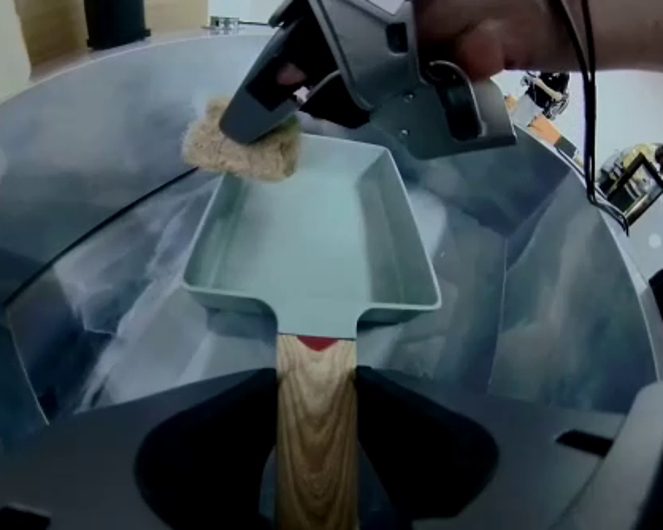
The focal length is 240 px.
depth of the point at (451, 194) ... 0.277 meters
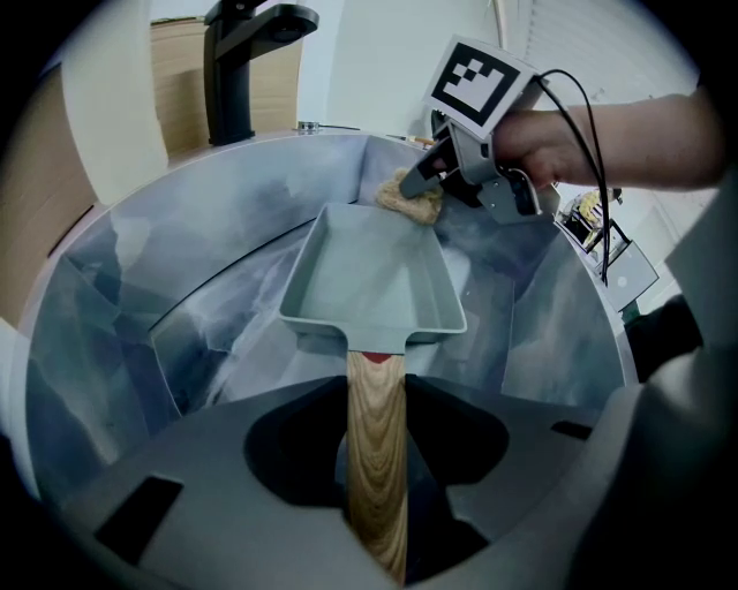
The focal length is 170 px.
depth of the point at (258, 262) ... 0.204 meters
